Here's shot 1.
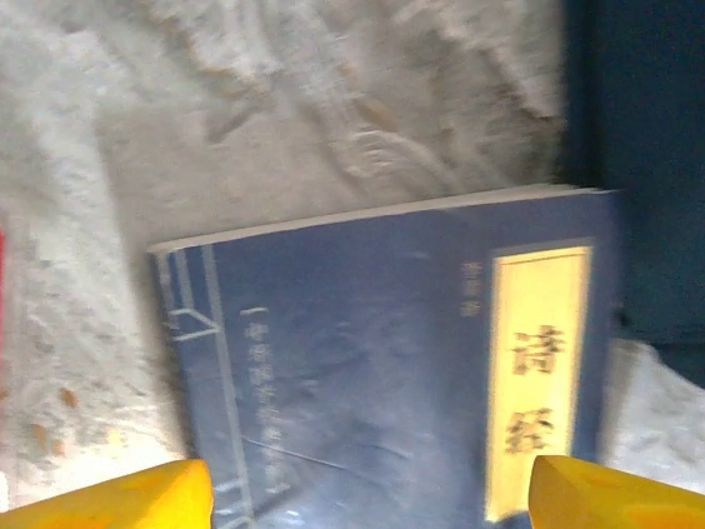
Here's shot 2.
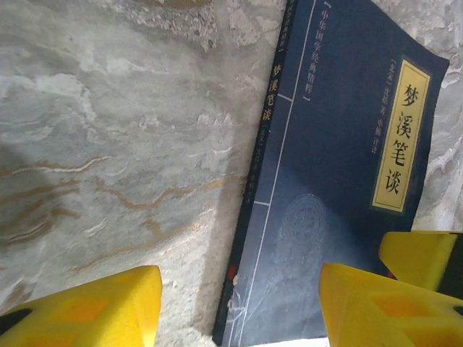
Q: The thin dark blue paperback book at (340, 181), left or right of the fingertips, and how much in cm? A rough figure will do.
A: To be in line with the thin dark blue paperback book at (340, 181), the fingertips should slide 6 cm to the right.
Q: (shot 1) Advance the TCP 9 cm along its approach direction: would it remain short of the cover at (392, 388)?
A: no
